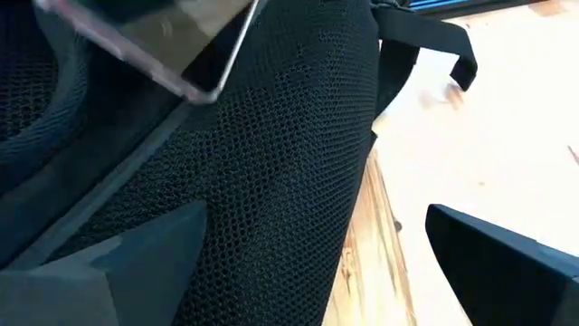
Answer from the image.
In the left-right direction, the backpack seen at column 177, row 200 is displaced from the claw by 5.2 cm to the left.
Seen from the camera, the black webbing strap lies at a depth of 25.9 cm.
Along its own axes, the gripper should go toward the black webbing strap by 9.4 cm to the right and 7.9 cm up.
